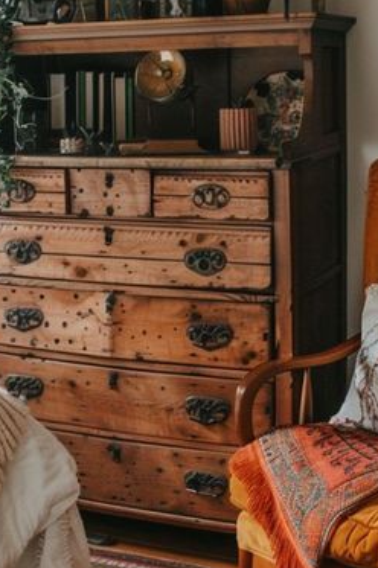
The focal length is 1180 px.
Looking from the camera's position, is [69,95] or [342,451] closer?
[342,451]

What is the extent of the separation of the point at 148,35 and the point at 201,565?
151 centimetres

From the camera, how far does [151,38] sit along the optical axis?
3318 mm

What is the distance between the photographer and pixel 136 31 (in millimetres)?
3311

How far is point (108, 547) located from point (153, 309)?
75 cm

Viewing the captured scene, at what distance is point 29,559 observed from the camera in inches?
91.0

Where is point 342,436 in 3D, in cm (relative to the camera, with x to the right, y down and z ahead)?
(37, 37, 285)

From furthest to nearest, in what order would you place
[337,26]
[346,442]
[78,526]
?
[337,26], [346,442], [78,526]

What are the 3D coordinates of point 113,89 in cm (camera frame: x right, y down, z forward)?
(-23, -60, 364)

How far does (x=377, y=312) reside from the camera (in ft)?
9.78

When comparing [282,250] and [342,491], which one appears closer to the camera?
[342,491]

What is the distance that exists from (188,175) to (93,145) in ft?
1.37

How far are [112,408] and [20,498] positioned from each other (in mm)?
1194

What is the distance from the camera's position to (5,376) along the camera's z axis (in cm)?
357

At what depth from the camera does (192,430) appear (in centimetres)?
331

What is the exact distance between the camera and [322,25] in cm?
316

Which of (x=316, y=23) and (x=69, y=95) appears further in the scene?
(x=69, y=95)

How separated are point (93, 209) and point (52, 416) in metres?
0.65

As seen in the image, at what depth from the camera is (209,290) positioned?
10.6 feet

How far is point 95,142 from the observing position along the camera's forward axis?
3.53 meters

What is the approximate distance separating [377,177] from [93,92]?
989 millimetres

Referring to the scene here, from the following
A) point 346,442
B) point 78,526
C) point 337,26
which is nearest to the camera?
point 78,526

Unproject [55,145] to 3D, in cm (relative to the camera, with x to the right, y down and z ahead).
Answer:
(-42, -44, 377)
